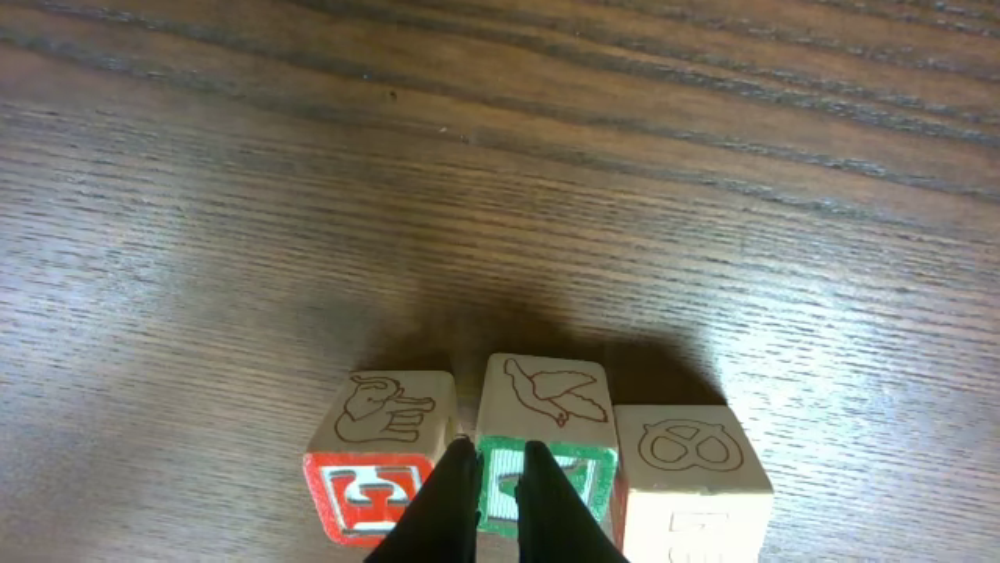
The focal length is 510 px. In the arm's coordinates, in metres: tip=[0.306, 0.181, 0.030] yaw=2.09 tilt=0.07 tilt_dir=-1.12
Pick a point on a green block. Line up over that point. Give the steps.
Green block: pixel (544, 410)
Going straight down, the gripper lands at: (500, 416)
Gap right in the image ~ 0.009 m
Gap up in the image ~ 0.000 m
Image right, in the arm's axes = (cos(yaw), sin(yaw)) = (cos(2.09), sin(2.09)) = (-0.496, 0.868)
Image up, in the arm's axes = (-sin(yaw), cos(yaw)) = (-0.868, -0.496)
Move = gap right * image right + gap up * image up = 0.009 * (-0.496, 0.868) + 0.000 * (-0.868, -0.496) = (-0.004, 0.008) m
New position = tip + move = (0.306, 0.181) + (-0.004, 0.008) = (0.302, 0.189) m
Length of the move = sqrt((-0.004)**2 + 0.008**2) = 0.009 m
Already lined up (within 0.02 m)? 0.009 < 0.02, so yes
